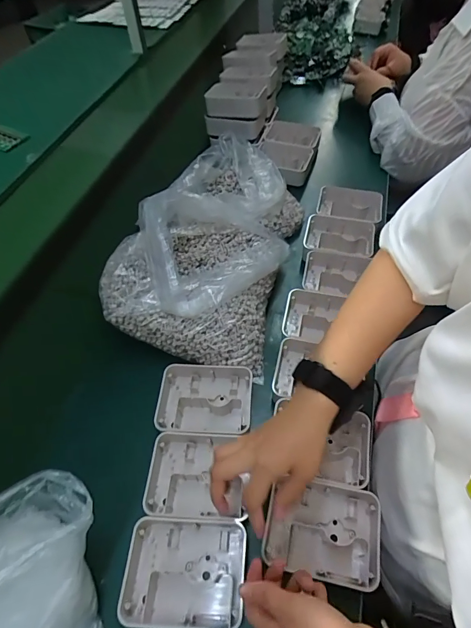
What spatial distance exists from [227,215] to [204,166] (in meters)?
0.182

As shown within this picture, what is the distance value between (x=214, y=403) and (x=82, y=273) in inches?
16.09

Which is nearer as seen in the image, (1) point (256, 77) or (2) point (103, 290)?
(2) point (103, 290)

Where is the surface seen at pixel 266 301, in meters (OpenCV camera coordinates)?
(0.053, -0.020, 0.592)

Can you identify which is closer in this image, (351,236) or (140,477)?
(140,477)

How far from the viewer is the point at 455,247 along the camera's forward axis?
269mm

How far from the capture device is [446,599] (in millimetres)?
300

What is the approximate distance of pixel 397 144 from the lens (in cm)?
79.9

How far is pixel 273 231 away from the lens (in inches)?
26.78

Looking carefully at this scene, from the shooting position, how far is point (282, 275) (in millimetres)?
691

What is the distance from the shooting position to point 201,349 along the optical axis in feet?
1.730

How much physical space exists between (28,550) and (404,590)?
0.380m

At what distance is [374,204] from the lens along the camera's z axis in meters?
0.710

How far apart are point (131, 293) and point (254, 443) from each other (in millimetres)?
291

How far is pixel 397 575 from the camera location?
0.369 m

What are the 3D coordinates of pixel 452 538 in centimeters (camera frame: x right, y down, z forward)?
(14.9, 15.4, 22.8)

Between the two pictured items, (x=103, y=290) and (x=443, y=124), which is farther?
(x=443, y=124)

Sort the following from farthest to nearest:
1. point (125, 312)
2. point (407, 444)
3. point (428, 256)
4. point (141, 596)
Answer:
point (125, 312), point (141, 596), point (407, 444), point (428, 256)

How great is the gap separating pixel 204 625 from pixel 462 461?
30.9cm

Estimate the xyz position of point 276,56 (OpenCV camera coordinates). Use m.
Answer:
(0.106, -0.656, 0.933)

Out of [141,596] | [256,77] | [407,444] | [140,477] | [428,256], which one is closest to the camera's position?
[428,256]

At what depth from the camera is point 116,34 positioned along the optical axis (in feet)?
4.578

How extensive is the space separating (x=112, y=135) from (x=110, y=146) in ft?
0.142
